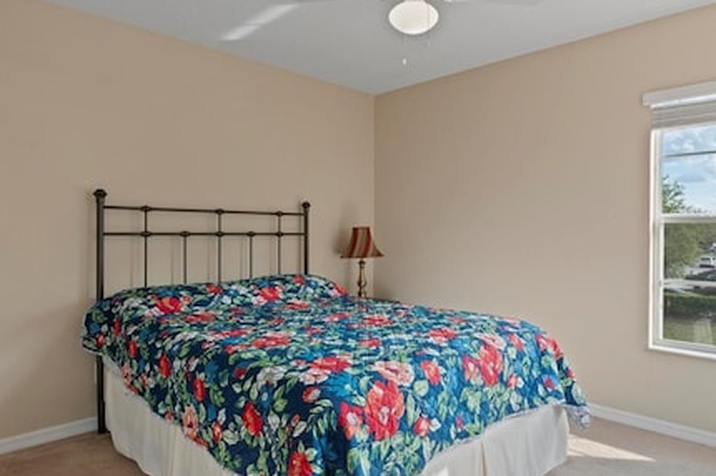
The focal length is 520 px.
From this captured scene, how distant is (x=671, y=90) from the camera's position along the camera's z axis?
3.11 meters

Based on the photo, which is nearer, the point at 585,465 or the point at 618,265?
the point at 585,465

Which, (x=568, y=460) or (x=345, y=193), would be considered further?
(x=345, y=193)

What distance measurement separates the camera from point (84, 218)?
125 inches

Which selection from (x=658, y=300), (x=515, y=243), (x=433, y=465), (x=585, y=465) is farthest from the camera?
(x=515, y=243)

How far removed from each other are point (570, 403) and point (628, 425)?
0.97 m

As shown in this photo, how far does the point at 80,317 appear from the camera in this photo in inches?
125

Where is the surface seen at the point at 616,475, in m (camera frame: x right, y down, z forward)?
(1.31, 1.20, 2.63)

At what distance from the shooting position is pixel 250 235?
396 centimetres

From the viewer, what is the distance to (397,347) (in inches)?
85.8

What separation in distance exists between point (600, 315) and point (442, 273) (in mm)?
1303

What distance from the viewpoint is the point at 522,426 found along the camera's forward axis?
246cm

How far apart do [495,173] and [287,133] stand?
1670mm

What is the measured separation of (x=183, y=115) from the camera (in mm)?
3601

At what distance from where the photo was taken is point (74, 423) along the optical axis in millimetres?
3149

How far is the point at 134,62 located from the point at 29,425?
7.42 feet

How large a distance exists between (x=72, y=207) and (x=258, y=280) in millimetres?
1234

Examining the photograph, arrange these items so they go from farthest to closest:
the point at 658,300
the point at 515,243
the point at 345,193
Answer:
1. the point at 345,193
2. the point at 515,243
3. the point at 658,300

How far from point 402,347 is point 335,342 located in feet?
0.99

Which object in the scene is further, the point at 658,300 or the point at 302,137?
the point at 302,137

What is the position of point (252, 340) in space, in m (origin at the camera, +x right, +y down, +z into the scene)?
(-0.46, 0.44, 2.27)

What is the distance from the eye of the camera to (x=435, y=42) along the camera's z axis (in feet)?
11.7

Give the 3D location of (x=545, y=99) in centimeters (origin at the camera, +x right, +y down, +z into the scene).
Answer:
(133, -98, 369)
